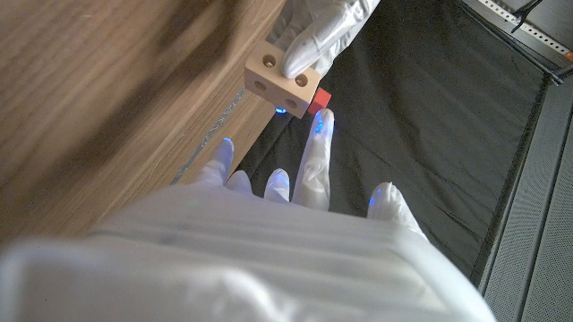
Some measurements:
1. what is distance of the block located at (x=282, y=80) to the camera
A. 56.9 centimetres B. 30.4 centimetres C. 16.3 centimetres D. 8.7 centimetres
C
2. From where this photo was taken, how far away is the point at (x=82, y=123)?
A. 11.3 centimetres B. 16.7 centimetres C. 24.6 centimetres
B
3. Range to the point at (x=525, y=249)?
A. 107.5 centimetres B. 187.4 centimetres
A
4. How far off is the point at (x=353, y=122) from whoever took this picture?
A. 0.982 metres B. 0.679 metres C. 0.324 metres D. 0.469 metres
B
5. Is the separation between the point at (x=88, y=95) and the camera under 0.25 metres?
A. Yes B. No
A
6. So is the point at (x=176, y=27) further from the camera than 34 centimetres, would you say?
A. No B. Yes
A
